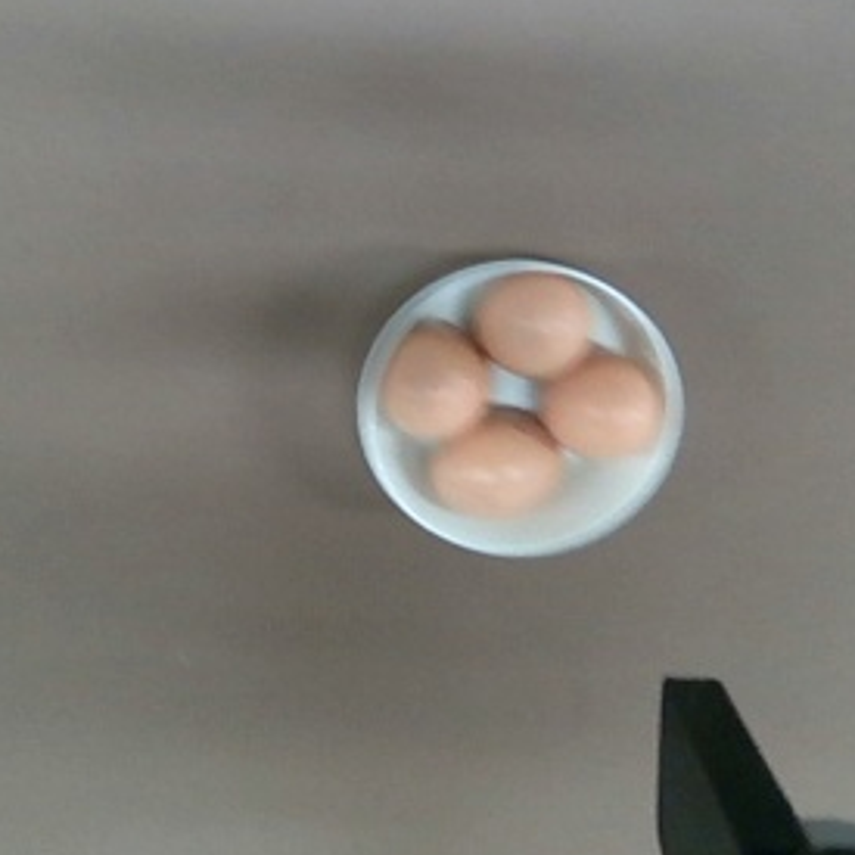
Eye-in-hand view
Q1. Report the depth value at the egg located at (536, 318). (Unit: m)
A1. 0.441 m.

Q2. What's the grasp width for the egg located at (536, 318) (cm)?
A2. My estimate is 4.4 cm.

